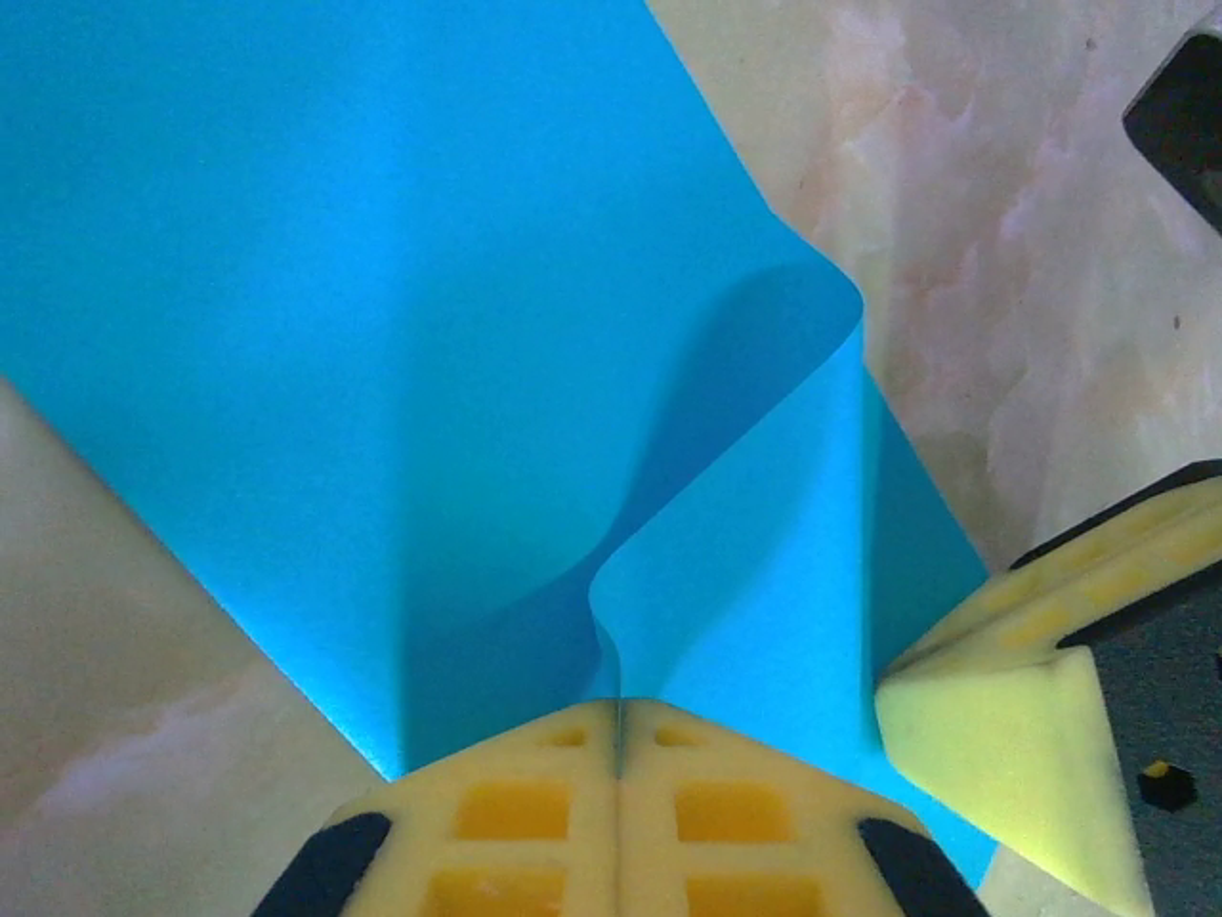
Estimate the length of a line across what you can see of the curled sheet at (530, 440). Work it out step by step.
Physical size ≈ 12.1 cm
Edges: (69, 440), (904, 440)
Apparent size = 904 - 69 = 835 px
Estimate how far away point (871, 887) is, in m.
0.055
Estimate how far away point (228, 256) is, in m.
0.083
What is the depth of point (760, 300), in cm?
12.0
